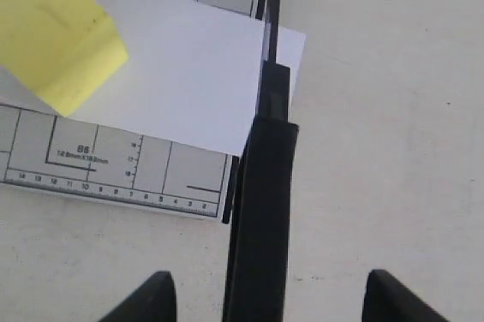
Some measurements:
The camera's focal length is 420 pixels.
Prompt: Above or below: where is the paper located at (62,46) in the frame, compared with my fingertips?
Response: above

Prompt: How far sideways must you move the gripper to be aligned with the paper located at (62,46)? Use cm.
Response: left by 11.2 cm

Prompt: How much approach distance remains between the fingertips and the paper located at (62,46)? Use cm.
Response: 14.4 cm

